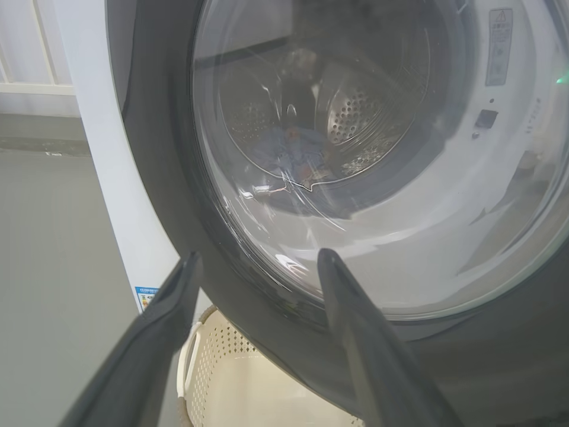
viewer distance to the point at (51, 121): 0.967 meters
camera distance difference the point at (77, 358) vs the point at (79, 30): 0.229 meters
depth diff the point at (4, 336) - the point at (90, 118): 0.187 meters
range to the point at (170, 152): 0.308 meters
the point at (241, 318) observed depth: 0.341 meters
